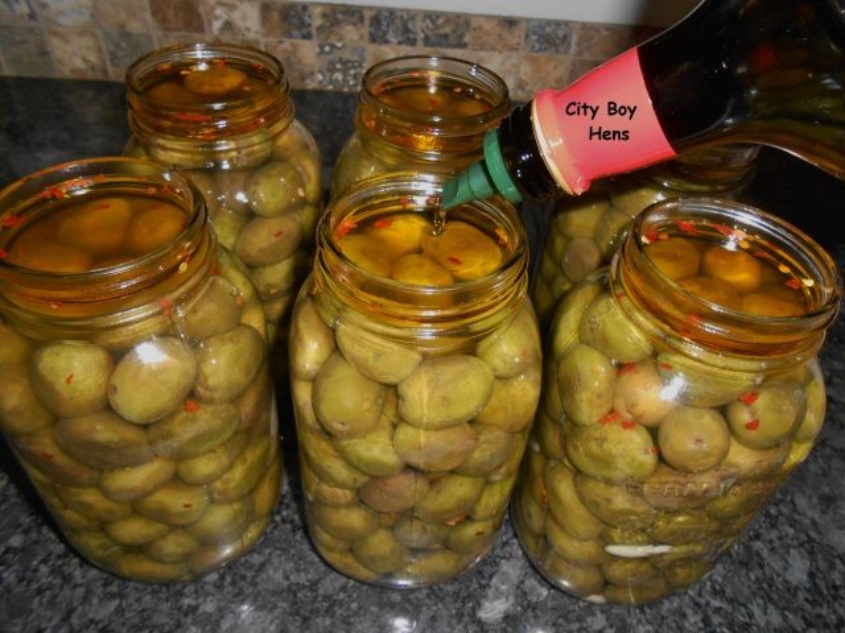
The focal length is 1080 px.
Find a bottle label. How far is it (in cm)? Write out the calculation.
Pixel: (600, 125)
Opposite edges: (544, 158), (647, 95)
Apparent size = √((647 - 544)² + (158 - 95)²) = 121 px
Real size ≈ 4.3 cm
Depth = focal length × real size / apparent size = 1080 × 4.3 / 121 = 38.4 cm
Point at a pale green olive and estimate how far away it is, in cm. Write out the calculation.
Pixel: (445, 391)
Opposite edges: (399, 409), (491, 372)
Apparent size = √((491 - 399)² + (409 - 372)²) = 99 px
Real size ≈ 3.8 cm
Depth = focal length × real size / apparent size = 1080 × 3.8 / 99 = 41.5 cm
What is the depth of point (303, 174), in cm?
50.2
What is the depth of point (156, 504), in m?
0.442
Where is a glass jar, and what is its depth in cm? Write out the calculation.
Pixel: (413, 380)
Opposite edges: (402, 586), (425, 178)
Apparent size = √((425 - 402)² + (586 - 178)²) = 409 px
Real size ≈ 16.2 cm
Depth = focal length × real size / apparent size = 1080 × 16.2 / 409 = 42.8 cm
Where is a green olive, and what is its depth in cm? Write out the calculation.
Pixel: (703, 381)
Opposite edges: (658, 371), (753, 388)
Apparent size = √((753 - 658)² + (388 - 371)²) = 97 px
Real size ≈ 3.8 cm
Depth = focal length × real size / apparent size = 1080 × 3.8 / 97 = 42.3 cm
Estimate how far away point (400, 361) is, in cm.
41.2
